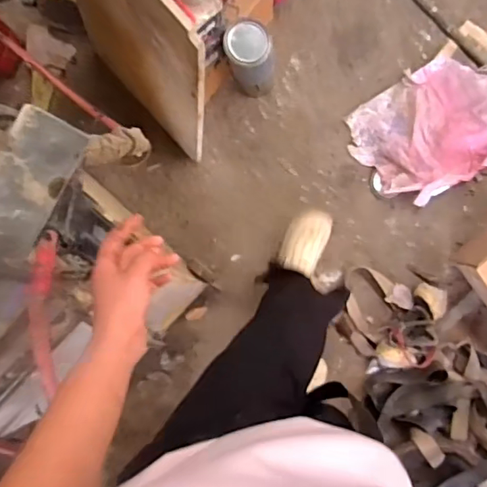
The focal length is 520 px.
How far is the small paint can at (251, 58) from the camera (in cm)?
125.2
